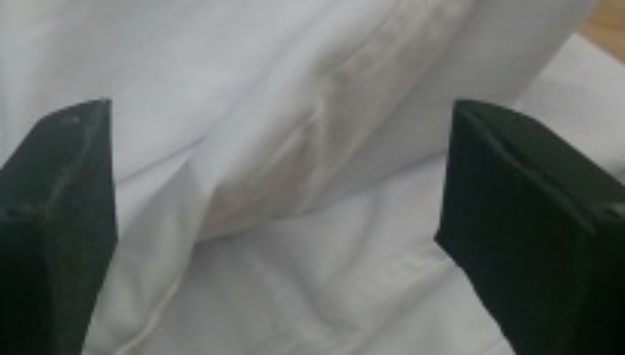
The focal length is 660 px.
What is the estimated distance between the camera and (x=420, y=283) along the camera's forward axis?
0.180 metres

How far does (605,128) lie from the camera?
198mm

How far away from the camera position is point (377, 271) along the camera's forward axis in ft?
0.591

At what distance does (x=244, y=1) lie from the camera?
0.412ft

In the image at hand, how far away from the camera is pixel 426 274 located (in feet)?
0.595

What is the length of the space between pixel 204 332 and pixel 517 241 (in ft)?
0.358

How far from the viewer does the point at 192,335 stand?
6.75 inches

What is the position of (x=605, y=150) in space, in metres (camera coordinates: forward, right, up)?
(0.195, 0.080, 0.008)

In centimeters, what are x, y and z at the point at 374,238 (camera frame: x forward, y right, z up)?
(18.5, 1.6, -1.6)

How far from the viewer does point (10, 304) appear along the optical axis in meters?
0.065

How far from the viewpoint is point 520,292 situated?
3.19 inches

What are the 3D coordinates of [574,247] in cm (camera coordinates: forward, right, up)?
(7.2, 2.6, -0.7)

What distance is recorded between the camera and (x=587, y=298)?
0.072m
